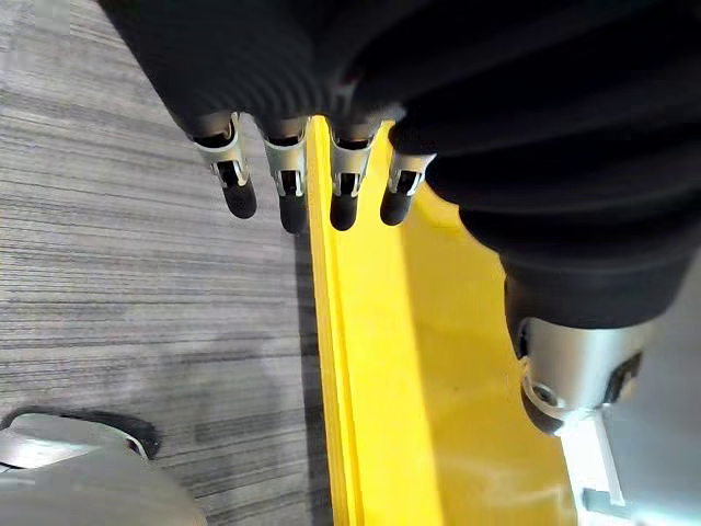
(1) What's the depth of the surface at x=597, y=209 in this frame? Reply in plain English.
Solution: 5.5 cm or so.
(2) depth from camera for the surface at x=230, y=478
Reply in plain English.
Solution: The camera is 51.4 cm from the surface at x=230, y=478.
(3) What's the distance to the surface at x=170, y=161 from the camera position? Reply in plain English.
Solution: Depth: 59.8 cm.
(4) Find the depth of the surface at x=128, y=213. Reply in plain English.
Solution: It's about 54.6 cm away.
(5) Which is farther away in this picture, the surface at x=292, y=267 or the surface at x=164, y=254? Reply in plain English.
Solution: The surface at x=292, y=267, I'd say.
